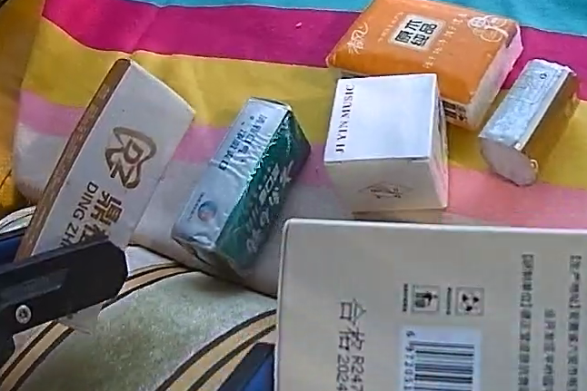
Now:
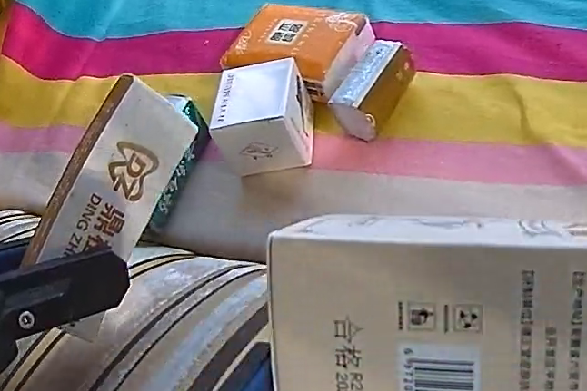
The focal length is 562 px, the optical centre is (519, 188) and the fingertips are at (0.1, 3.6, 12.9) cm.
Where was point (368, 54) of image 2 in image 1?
[529, 78]
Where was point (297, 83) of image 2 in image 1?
[439, 106]
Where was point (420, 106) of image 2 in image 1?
[582, 145]
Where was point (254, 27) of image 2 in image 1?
[372, 20]
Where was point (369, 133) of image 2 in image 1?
[526, 178]
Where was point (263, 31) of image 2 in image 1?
[384, 26]
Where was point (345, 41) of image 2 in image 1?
[495, 54]
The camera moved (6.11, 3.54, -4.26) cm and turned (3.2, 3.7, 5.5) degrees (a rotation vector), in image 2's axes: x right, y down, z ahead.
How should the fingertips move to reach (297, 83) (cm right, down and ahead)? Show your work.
Match in image 1: (439, 106)
Lens distortion: too large to triangulate
Depth by eye ≈ 25.6 cm
Right of the camera ≈ -10.8 cm
Down from the camera ≈ -5.2 cm
From the fingertips = (right, down, depth) − fingertips = (-10.8, -5.2, 25.6) − (0.1, 3.6, 12.9) = (-10.9, -8.8, 12.7) cm
Is that point where the fingertips would close? no
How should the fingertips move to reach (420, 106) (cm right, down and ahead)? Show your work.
Match in image 1: (582, 145)
Lens distortion: small
Corrected for the turn = (582, 145) rotated by (-3.2, -3.7, -5.5) degrees = (543, 173)
Shift in x = 543 − 420 = 123 px
Pixels from centre = 543 − 519 = 24 px
Depth = (focal length × move right − pixels from centre × move ahead) ÷ shift = (562 × 6.11 − 24 × (-4.26)) ÷ 123 = (3433.82 − (-102.24)) ÷ 123 = 3536.06 ÷ 123 = 28.7 cm
Right of the camera = (x − centre x) × depth ÷ focal length = (420 − 519) × 28.7 ÷ 562 = -5.1 cm
Down from the camera = (y − centre y) × depth ÷ focal length = (106 − 188) × 28.7 ÷ 562 = -4.2 cm
From the fingertips = (right, down, depth) − fingertips = (-5.1, -4.2, 28.7) − (0.1, 3.6, 12.9) = (-5.2, -7.8, 15.8) cm
Is that point where the fingertips would close? no
